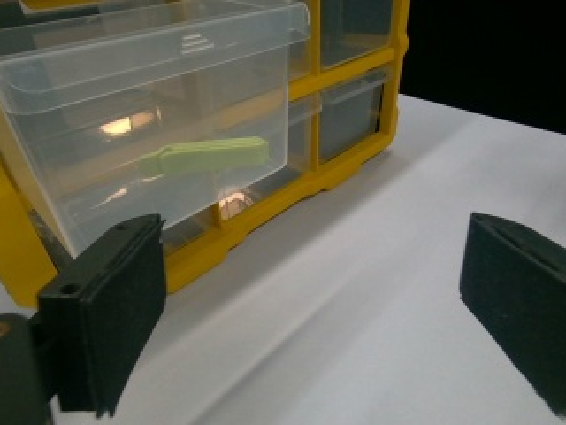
Operator: I'm wondering how far point (32, 296) is from the light green strip at (209, 154). I need it in inches.
Robot: 5 inches
Operator: Give the depth of point (64, 135) relative to the camera. I need it in inches.
Robot: 5 inches
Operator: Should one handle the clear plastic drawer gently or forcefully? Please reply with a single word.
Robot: Gently
Operator: How far does the camera sit from point (489, 310) in inches?
Robot: 3 inches
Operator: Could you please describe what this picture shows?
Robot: The picture shows a yellow-framed cabinet with clear plastic drawers, one pulled open with a light green object visible at it, viewed between two dark gripper fingers.
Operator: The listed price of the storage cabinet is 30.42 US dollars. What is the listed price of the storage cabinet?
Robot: The listed price of the storage cabinet is 30.42 US dollars.
Operator: Between point (32, 87) and the light green strip at (209, 154), which is nearer the lens?
Robot: Point (32, 87)
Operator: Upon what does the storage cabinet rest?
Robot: The storage cabinet rests on a white surface.
